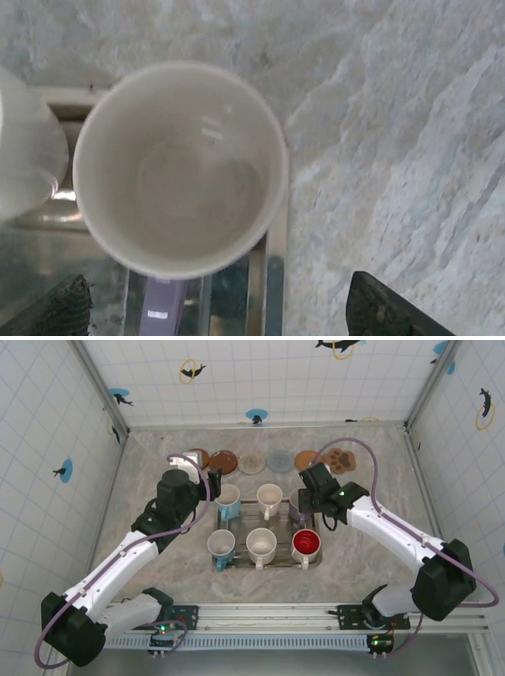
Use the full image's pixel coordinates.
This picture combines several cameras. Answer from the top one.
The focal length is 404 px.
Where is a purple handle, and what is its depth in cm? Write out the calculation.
Pixel: (162, 314)
Edge pixels: (142, 311), (180, 317)
Span in pixels = √((180 − 142)² + (317 − 311)²) = 38 px
Actual span ≈ 1.6 cm
Distance = focal length × actual span ÷ span in pixels = 404 × 1.6 ÷ 38 = 17.0 cm
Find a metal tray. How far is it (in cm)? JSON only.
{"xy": [273, 314], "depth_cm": 22.8}
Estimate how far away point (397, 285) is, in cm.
23.1
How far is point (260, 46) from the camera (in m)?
0.260
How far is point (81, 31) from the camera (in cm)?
26.7
